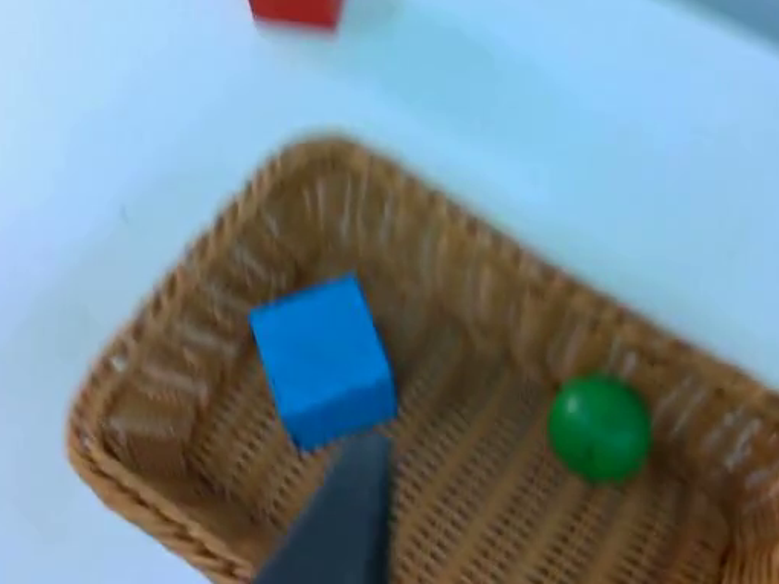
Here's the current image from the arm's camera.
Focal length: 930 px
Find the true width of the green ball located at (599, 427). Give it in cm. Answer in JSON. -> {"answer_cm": 4.3}
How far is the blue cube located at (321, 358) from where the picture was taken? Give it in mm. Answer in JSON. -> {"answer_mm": 390}
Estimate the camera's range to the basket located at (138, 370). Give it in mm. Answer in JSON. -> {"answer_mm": 401}
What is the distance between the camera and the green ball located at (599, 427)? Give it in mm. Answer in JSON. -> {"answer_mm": 392}
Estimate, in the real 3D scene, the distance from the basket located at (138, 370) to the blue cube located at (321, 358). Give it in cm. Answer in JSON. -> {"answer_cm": 8.1}
